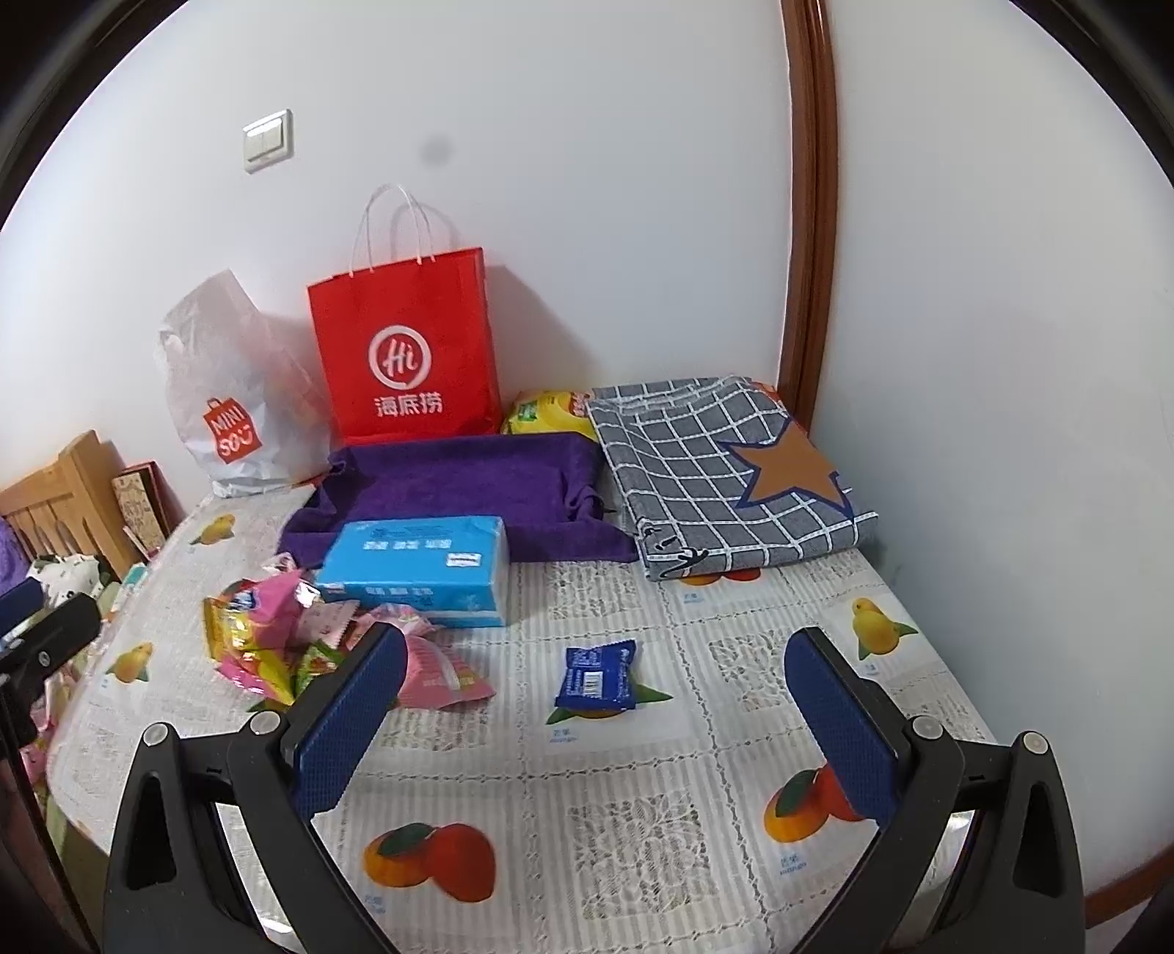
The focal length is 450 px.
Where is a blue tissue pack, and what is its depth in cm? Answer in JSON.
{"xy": [446, 568], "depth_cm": 32.6}
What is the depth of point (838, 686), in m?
0.079
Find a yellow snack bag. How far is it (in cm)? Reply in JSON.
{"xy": [540, 412], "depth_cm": 60.0}
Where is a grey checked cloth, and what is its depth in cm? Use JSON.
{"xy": [682, 485], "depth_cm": 47.5}
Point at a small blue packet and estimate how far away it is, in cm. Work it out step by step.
Position in the image: (596, 684)
Edge pixels: (564, 675), (628, 675)
Size in pixels = 628 − 564 = 64 px
True size ≈ 4.4 cm
Depth = focal length × true size / size in pixels = 450 × 4.4 / 64 = 30.9 cm
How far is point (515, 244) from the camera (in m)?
0.541
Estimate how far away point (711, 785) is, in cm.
23.2
